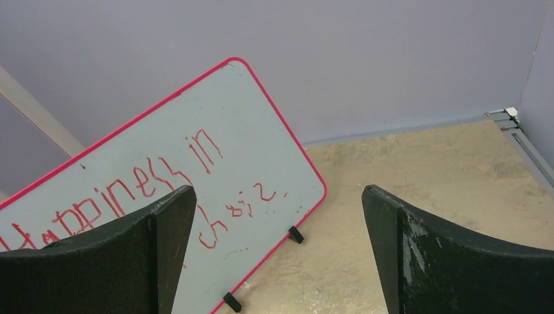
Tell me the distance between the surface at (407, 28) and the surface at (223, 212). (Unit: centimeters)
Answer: Approximately 48.0 centimeters.
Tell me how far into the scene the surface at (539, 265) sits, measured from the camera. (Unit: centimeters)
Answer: Approximately 4.9 centimeters.
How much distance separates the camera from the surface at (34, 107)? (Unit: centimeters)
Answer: Approximately 79.1 centimeters.
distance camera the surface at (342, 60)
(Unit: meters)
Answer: Approximately 0.596 meters.
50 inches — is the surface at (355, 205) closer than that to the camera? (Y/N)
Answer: Y.
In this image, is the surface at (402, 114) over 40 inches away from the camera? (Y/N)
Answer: N.
